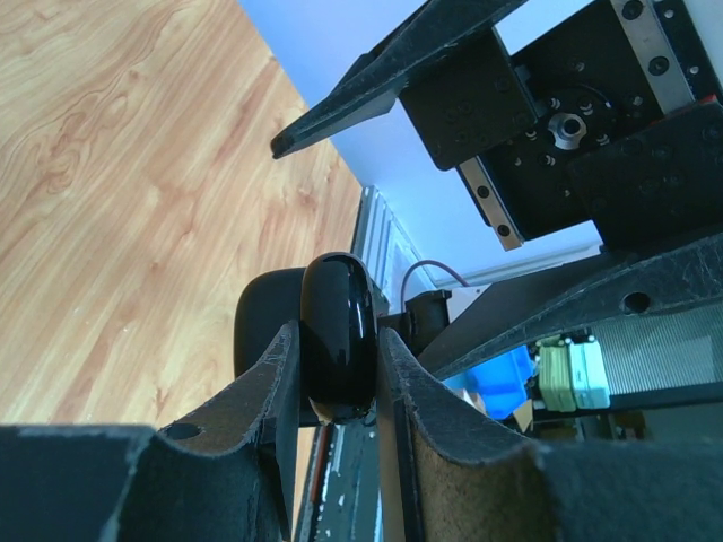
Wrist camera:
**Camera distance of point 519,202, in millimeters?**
217 mm.

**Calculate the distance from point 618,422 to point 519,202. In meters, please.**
4.851 m.

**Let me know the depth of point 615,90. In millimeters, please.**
178 mm.

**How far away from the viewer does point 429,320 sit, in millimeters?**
624 mm.

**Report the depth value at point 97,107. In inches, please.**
15.7 in.

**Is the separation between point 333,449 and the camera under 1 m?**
Yes.

